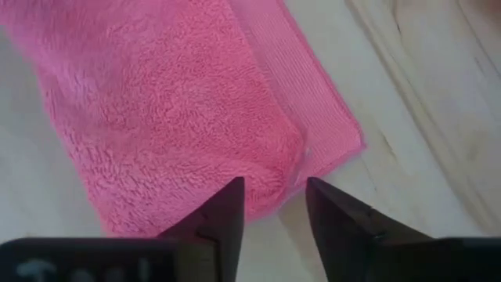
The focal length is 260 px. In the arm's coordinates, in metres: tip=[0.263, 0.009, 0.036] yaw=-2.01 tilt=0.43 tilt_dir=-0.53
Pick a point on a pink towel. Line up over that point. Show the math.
Pink towel: at (173, 102)
Spot straight below the gripper: (264, 178)
Error right in the picture ≈ -0.058 m
Error up in the picture ≈ 0.048 m
Picture right, in the arm's axes = (cos(yaw), sin(yaw)) = (cos(-2.01), sin(-2.01)) = (-0.425, -0.905)
Picture up, in the arm's axes = (-sin(yaw), cos(yaw)) = (0.905, -0.425)
Move = error right × picture right + error up × picture up = -0.058 × (-0.425, -0.905) + 0.048 × (0.905, -0.425) = (0.068, 0.032) m
Goal = tip + move = (0.263, 0.009) + (0.068, 0.032) = (0.331, 0.041) m
Distance to move = √(0.068² + 0.032²) = 0.075 m
Lined up before the move (within 0.02 m)? 0.075 ≥ 0.02, so no
